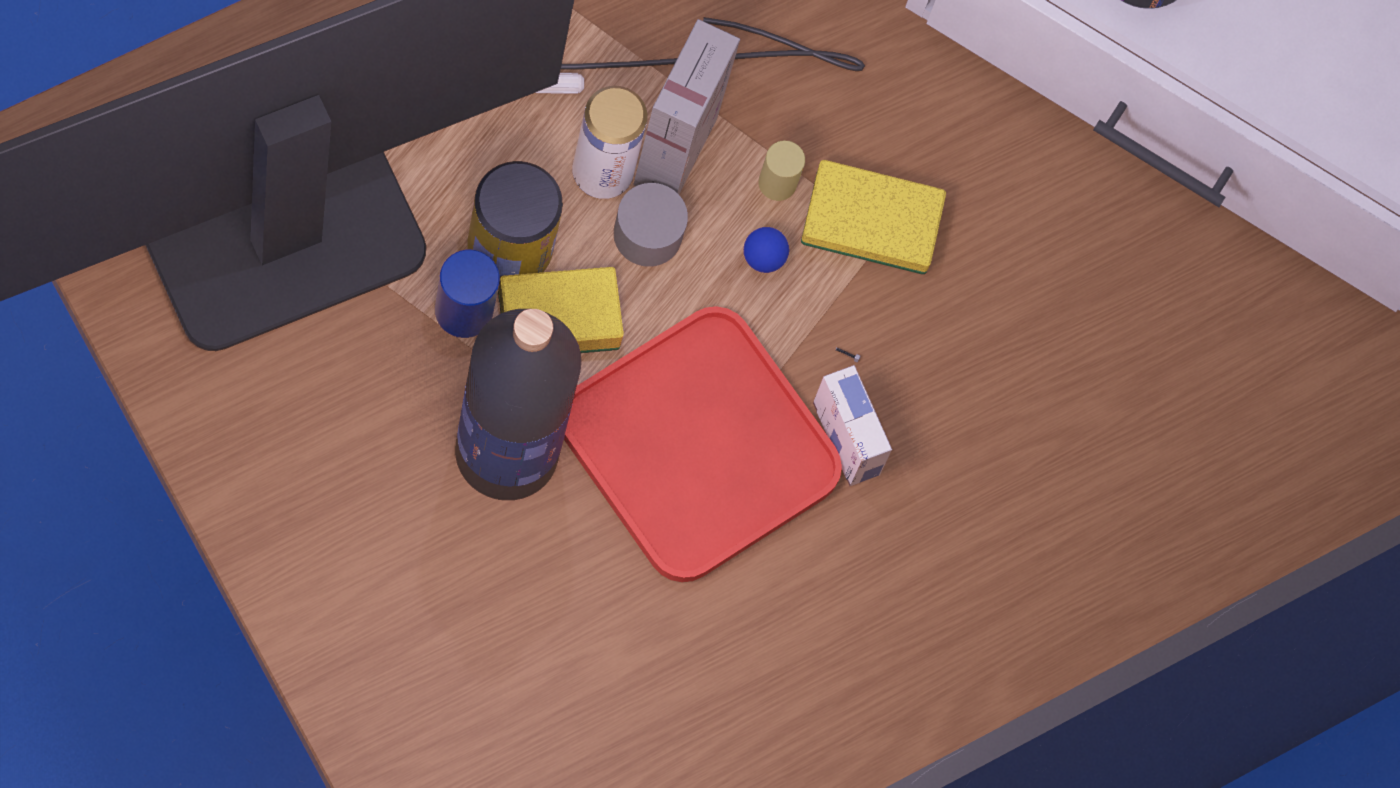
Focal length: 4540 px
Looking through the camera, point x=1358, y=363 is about 3.94 metres away.
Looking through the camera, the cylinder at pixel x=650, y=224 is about 3.87 metres away.
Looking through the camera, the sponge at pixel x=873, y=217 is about 3.91 metres away.
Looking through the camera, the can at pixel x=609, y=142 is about 3.79 metres away.
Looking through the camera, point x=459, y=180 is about 3.91 metres away.
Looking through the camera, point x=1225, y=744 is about 4.15 metres away.
